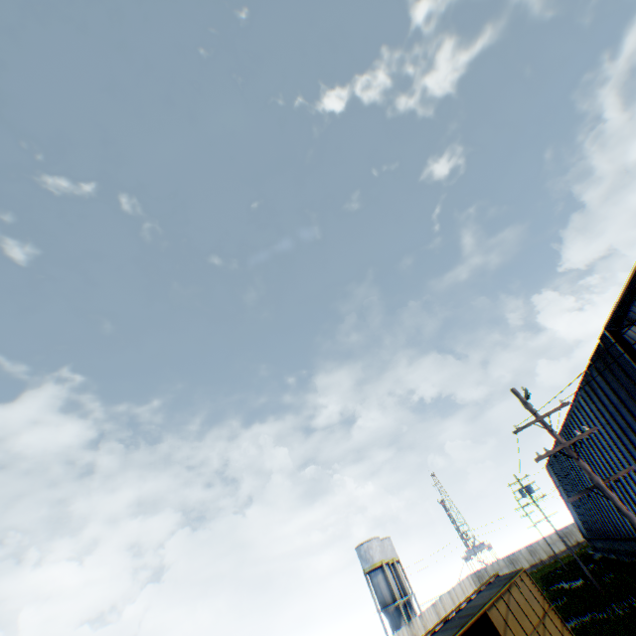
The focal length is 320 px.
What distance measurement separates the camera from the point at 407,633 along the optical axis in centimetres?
2597

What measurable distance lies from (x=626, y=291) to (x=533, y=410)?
1224cm

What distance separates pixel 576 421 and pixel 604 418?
6.90 meters

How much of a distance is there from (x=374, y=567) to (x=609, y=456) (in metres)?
35.8

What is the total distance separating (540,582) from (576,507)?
11462 mm

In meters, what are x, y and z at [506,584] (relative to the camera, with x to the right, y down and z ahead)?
(9.16, 12.97, 15.46)

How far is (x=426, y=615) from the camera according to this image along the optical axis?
3164 centimetres

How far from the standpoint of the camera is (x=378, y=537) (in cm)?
4853

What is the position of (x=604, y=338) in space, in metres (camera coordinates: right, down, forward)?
(16.19, 1.15, 17.95)

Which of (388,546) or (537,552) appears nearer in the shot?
(388,546)

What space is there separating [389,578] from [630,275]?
47560 mm

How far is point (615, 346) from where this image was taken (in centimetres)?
1698

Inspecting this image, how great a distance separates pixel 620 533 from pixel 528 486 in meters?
9.08

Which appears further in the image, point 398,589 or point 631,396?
point 398,589

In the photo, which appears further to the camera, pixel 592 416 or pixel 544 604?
pixel 592 416

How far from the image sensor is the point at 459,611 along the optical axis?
47.6 feet

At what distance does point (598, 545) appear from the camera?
40406mm

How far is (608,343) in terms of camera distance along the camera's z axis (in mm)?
17766

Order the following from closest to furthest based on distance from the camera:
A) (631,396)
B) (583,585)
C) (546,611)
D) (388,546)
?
1. (546,611)
2. (631,396)
3. (583,585)
4. (388,546)

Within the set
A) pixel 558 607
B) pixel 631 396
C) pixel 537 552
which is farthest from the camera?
pixel 537 552

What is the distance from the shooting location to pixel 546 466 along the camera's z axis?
51.3 metres

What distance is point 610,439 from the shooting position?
22.7 meters

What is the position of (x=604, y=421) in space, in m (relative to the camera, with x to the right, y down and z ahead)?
(20.41, 7.39, 22.64)
